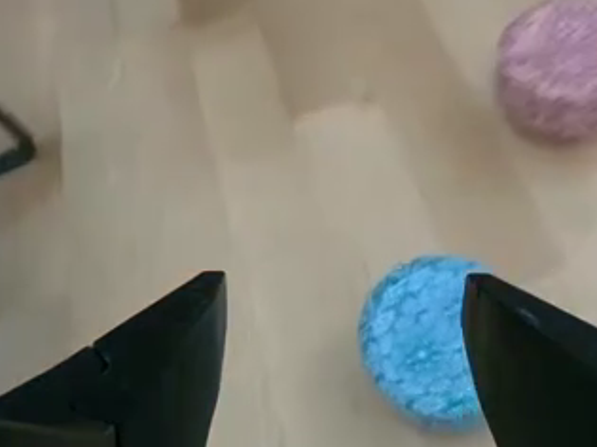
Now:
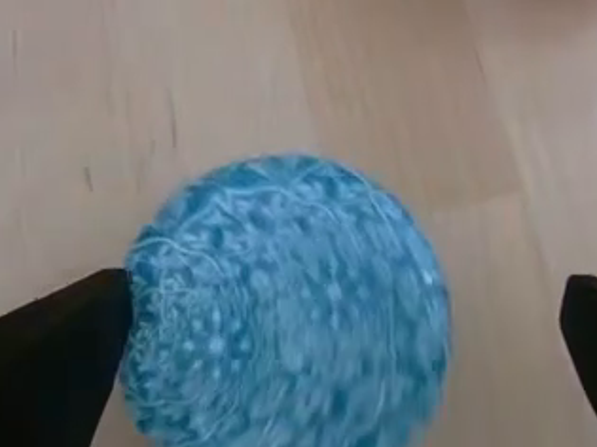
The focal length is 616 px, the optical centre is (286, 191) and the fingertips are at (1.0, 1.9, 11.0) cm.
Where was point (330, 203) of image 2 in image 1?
[455, 278]
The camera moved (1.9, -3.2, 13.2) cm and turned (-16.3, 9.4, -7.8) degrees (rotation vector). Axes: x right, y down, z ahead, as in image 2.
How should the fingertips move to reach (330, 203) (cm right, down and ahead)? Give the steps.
Same point in image 1: (455, 278)
Lens distortion: small
Corrected for the turn = (455, 278) rotated by (16.3, -9.4, 7.8) degrees = (348, 116)
Disparity in y = 116 - 203 = -87 px
Pixels from centre = 116 - 191 = -75 px
Depth = (focal length × move down - pixels from centre × move ahead) / disparity = (616 × (-3.2) - (-75) × 13.2) / (-87) = (-1971.2 - (-990)) / (-87) = -981.2 / (-87) = 11.3 cm
Right of the camera = (x - centre x) × depth / focal length = (330 - 286) × 11.3 / 616 = 0.8 cm
Down from the camera = (y - centre y) × depth / focal length = (203 - 191) × 11.3 / 616 = 0.2 cm
From the fingertips = (right, down, depth) - fingertips = (0.8, 0.2, 11.3) - (1.0, 1.9, 11.0) = (-0.2, -1.7, 0.3) cm
Would closing now pinch that exact spot? maybe
